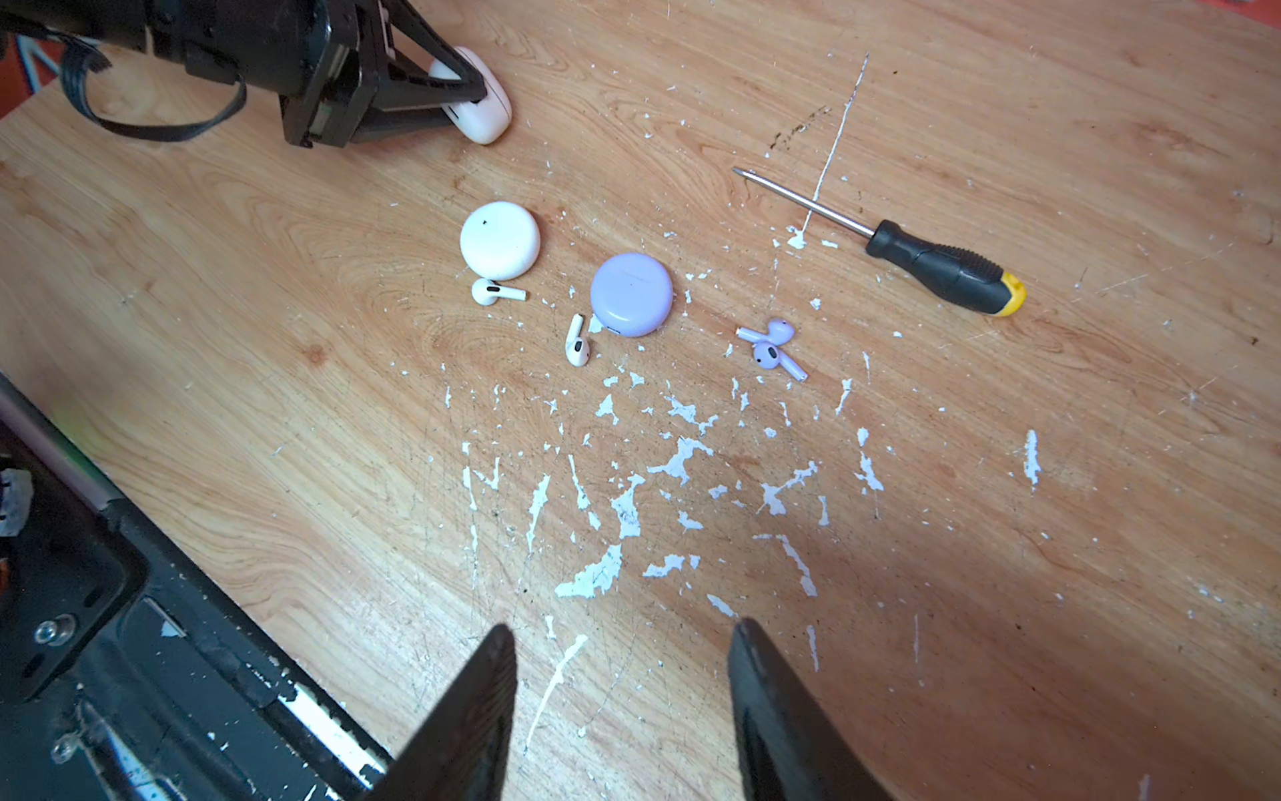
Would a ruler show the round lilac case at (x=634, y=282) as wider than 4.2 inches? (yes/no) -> no
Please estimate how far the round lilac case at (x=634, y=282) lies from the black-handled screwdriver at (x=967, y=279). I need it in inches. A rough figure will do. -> 8 inches
